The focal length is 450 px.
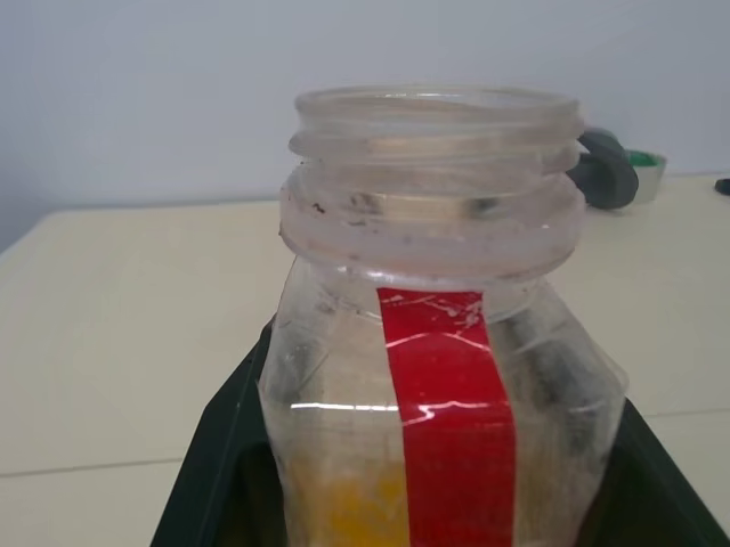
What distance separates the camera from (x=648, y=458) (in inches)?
2.55

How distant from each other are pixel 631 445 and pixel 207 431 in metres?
0.062

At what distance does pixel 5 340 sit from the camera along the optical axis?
351 mm

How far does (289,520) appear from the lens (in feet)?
0.211

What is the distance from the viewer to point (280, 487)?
6.3 centimetres

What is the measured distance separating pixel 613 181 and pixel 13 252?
0.664m

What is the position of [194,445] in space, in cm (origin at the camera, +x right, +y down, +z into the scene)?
(-2.5, 2.4, 6.3)

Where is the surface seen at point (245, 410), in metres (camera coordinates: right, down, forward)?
(-0.018, 0.020, 0.066)

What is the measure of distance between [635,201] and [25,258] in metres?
0.696

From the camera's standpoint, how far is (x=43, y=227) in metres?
0.541

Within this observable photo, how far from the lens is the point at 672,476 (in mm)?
63

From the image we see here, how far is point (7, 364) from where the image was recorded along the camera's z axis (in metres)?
0.326

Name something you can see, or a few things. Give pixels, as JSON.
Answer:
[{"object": "red label strip", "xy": [446, 410]}]

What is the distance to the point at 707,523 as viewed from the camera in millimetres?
59
